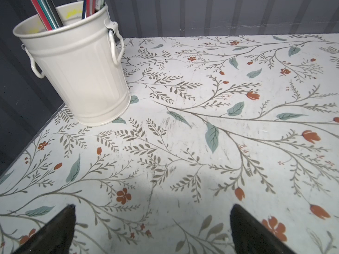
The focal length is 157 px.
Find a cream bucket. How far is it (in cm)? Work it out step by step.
Pixel: (78, 77)
Opposite edges: (64, 26), (113, 119)
Apparent span = sqrt((113 - 64)^2 + (119 - 26)^2) = 105 px
Real span ≈ 11.3 cm
Distance = focal length * real span / apparent span = 157 * 11.3 / 105 = 16.9 cm
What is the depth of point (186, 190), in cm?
14.9
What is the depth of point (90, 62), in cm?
16.5
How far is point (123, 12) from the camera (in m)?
0.39
